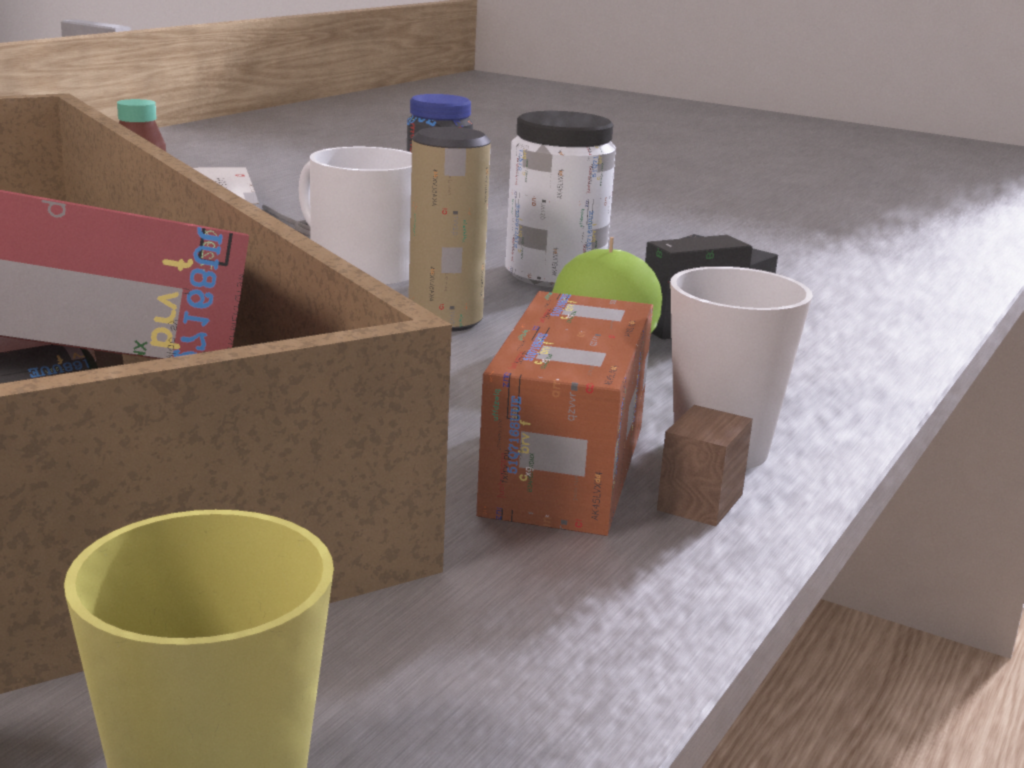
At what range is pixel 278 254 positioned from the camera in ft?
2.135

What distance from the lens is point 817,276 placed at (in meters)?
1.053

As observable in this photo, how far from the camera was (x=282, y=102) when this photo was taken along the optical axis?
166.8cm

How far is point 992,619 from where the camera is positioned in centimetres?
189.0

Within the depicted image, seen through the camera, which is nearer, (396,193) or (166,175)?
(166,175)

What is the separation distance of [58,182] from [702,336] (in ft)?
1.926

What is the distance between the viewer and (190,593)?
0.416 m

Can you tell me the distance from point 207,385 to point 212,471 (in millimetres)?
36

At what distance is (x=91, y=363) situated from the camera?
1.803 feet

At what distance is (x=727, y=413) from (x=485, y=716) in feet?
0.788

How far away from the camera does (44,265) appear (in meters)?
0.520

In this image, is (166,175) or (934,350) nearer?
(166,175)

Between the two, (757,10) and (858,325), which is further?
(757,10)

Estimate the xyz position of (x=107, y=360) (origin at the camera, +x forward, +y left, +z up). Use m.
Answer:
(0.708, 0.227, 0.013)

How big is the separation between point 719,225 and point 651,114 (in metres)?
0.598

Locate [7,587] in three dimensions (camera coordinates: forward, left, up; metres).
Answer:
(0.464, 0.186, -0.075)

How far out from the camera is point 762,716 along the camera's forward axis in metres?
1.730
